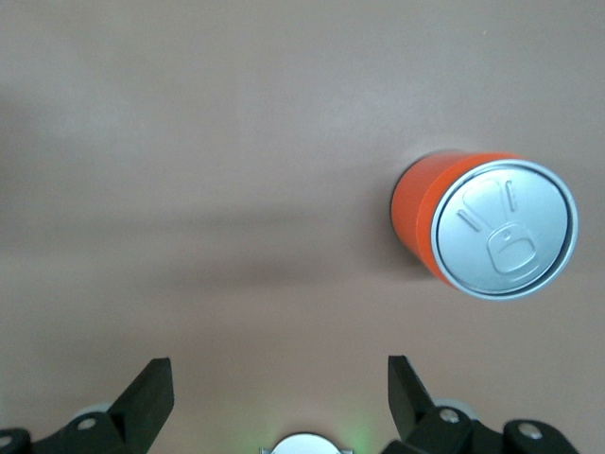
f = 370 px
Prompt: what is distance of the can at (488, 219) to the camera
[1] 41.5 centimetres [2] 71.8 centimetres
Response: 1

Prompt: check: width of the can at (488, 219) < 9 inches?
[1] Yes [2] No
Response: 1

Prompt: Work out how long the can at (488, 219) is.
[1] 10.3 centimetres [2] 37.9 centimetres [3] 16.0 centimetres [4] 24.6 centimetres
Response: 4

